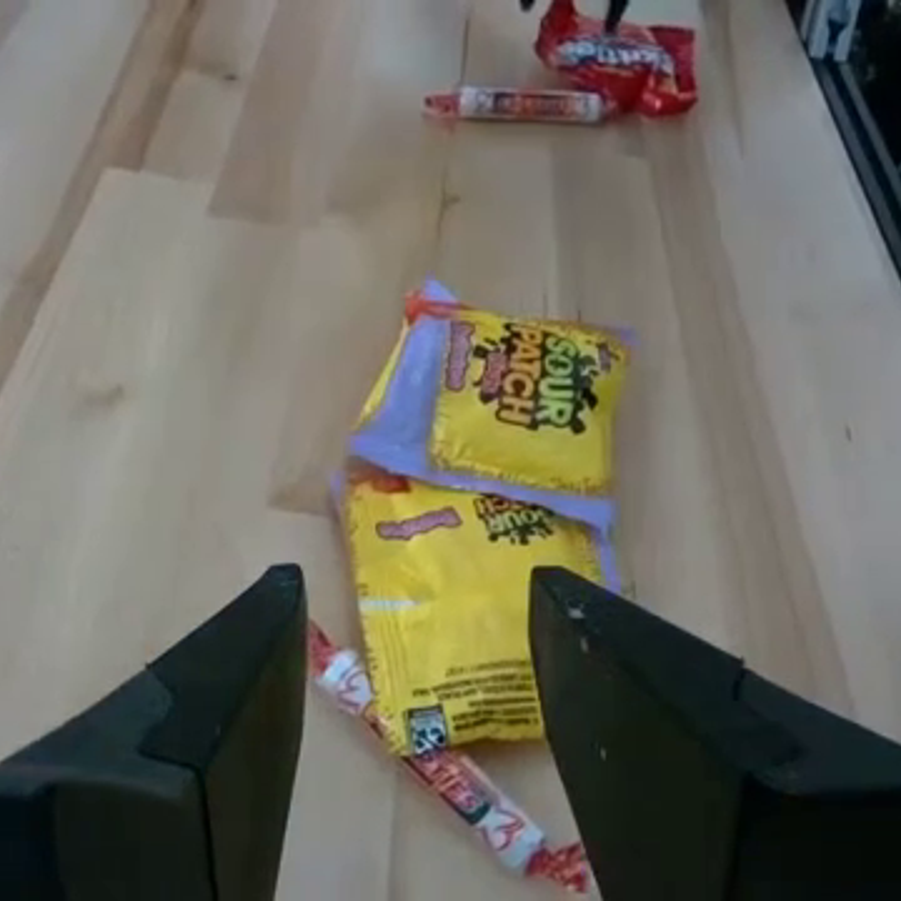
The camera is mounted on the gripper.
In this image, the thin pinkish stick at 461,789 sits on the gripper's right.
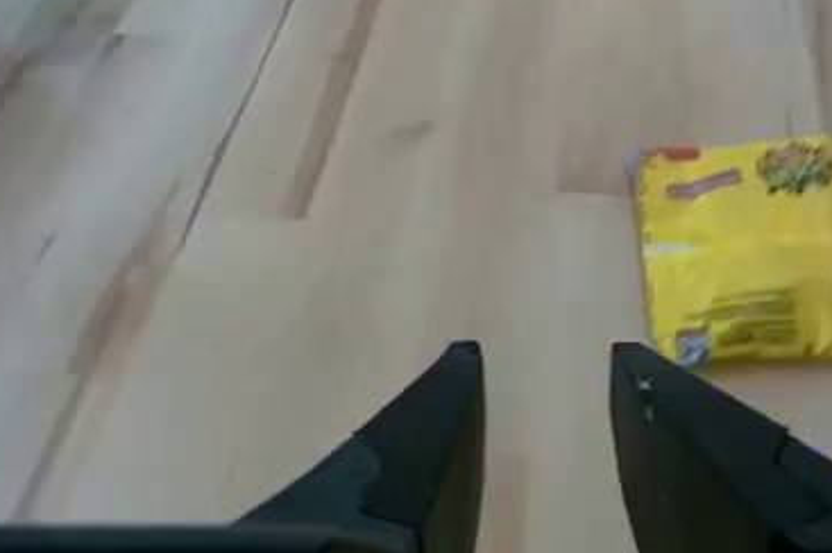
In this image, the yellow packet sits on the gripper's right.
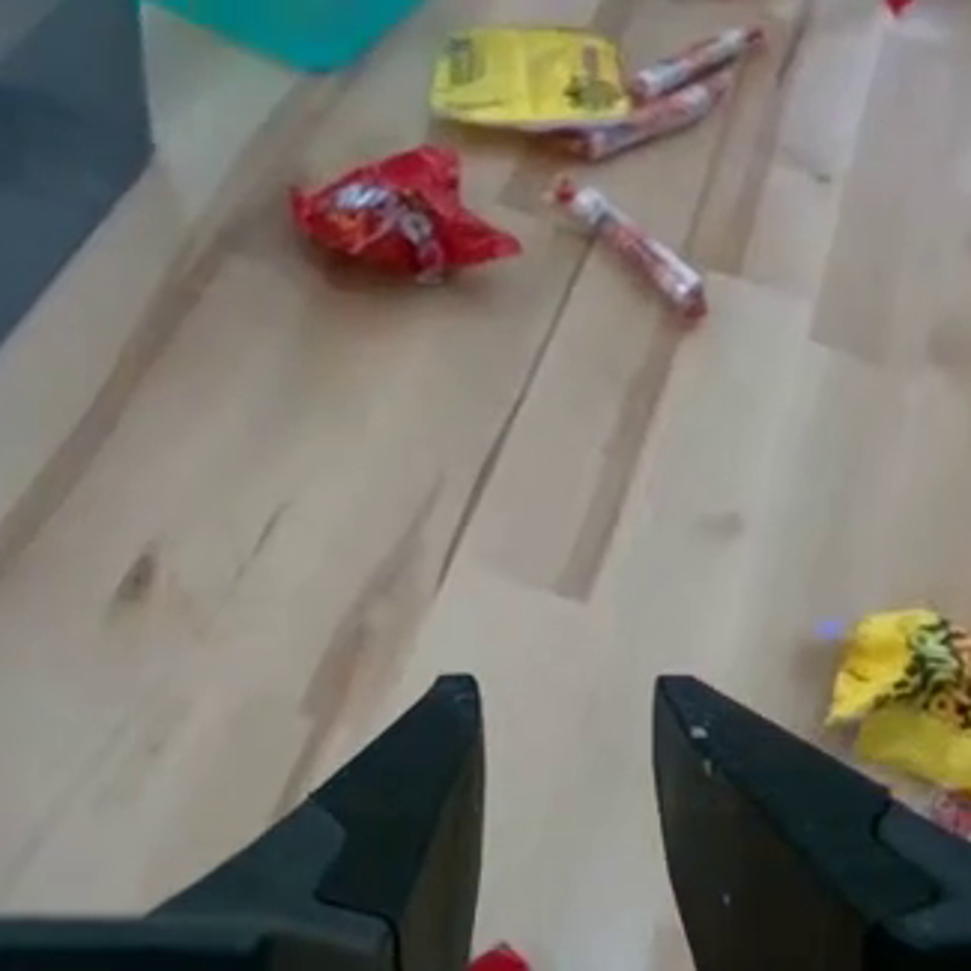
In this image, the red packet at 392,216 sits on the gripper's left.
